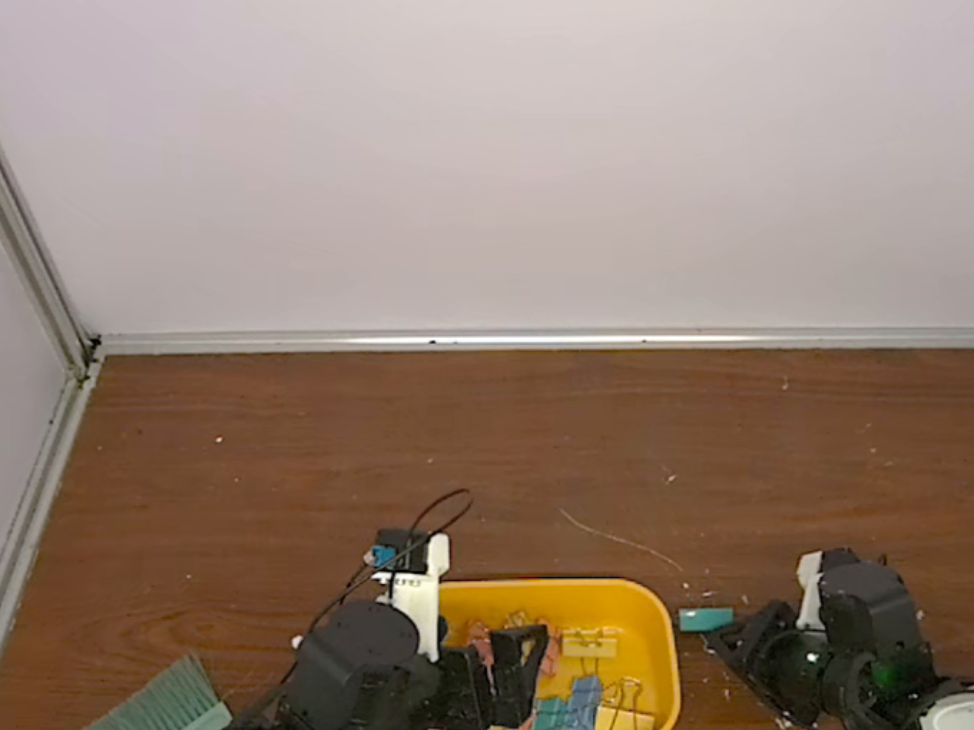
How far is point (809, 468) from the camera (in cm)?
111.4
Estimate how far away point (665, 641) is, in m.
0.912
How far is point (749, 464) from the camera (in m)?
1.129
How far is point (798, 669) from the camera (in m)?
0.825
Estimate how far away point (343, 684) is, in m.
0.592
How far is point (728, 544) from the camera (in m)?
1.070
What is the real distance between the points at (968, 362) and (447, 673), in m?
0.813
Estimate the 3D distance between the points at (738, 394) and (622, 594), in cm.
36.3
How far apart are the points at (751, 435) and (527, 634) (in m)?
0.500
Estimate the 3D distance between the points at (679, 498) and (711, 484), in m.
0.037
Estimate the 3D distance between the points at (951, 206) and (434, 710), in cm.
79.0
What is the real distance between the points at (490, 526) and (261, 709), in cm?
45.9
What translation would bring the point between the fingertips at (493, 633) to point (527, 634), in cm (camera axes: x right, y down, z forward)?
2.6, -1.1, -6.2
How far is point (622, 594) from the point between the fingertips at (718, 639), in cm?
9.9
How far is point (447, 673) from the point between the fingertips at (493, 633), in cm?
10.4
